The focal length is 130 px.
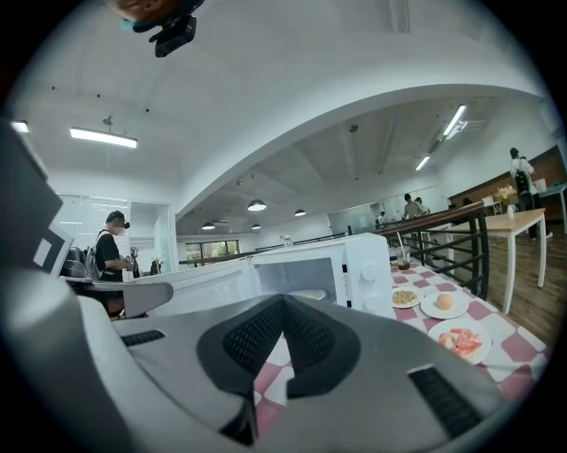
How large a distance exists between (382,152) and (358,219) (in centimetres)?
212.9

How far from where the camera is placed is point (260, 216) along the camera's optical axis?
520.8 cm

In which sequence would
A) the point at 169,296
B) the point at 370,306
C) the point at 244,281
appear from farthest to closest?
1. the point at 244,281
2. the point at 370,306
3. the point at 169,296

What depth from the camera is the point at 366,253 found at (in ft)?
0.875

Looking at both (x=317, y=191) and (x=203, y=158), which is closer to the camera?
(x=203, y=158)

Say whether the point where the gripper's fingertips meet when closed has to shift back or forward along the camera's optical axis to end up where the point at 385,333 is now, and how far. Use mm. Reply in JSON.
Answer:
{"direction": "back", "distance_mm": 65}

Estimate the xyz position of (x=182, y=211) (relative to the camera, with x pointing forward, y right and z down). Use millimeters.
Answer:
(2642, -2277, -323)

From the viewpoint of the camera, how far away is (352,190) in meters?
3.995

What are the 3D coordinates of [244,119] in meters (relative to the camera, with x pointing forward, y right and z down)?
(1.545, -0.537, -1.490)

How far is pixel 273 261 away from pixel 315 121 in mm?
1375

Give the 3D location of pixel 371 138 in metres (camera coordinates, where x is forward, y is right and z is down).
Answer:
(2.295, 1.949, -1.898)

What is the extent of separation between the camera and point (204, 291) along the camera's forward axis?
0.306 meters

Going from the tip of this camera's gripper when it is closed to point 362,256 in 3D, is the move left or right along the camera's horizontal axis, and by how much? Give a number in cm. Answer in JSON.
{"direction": "right", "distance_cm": 18.8}

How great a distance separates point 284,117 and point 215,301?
1.682 meters

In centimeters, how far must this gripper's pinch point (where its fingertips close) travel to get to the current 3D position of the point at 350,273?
25.1

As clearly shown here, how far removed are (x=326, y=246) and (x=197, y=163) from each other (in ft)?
9.399

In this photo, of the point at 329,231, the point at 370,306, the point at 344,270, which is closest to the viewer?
the point at 370,306

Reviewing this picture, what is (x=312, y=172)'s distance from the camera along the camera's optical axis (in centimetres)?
348.2

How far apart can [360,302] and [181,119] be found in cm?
309.0

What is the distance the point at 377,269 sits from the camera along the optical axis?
248 mm

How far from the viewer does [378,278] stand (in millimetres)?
250

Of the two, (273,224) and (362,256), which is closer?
(362,256)

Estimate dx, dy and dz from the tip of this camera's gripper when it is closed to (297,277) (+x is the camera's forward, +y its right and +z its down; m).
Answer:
(0.546, 0.082, 0.214)

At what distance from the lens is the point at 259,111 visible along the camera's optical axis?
141.3 cm

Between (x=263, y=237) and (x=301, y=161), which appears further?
(x=263, y=237)

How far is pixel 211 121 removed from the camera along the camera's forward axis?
1803 mm

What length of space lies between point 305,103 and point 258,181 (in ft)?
8.525
